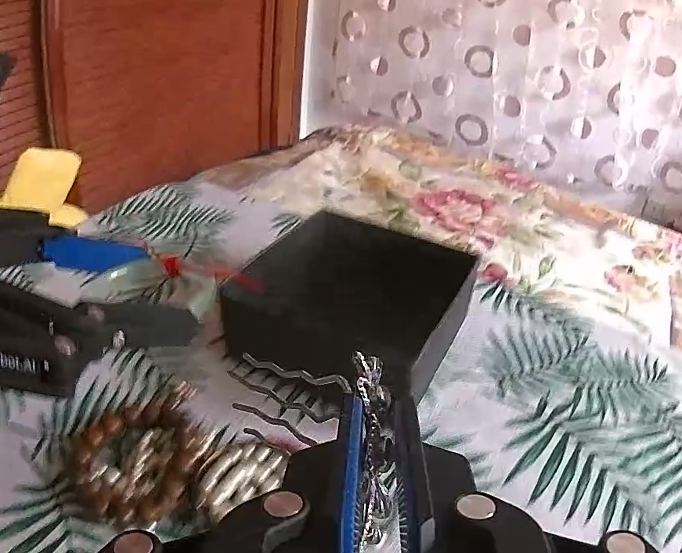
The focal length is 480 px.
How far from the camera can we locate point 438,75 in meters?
2.005

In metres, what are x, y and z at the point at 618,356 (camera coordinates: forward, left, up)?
(0.319, -0.209, -0.060)

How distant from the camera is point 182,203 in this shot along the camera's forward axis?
0.501m

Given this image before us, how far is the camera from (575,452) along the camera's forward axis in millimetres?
247

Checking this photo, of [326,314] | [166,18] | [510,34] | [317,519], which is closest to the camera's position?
[317,519]

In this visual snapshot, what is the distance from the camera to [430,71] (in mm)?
2016

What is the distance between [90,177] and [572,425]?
1037 millimetres

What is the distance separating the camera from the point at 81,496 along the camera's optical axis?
204mm

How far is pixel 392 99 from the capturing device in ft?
7.126

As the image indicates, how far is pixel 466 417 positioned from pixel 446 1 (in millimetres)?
2045

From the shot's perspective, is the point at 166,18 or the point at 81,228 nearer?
the point at 81,228

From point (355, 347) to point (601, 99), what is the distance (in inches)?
76.20

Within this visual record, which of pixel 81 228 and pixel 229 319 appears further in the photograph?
pixel 81 228

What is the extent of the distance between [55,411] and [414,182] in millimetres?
1172

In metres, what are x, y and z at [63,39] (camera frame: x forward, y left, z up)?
(0.760, 0.561, 0.472)

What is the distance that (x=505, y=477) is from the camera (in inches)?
9.28

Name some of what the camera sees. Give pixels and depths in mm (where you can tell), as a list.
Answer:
- silver hair ornament [373,430]
- black box [358,289]: 364 mm

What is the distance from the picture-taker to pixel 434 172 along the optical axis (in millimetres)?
1356
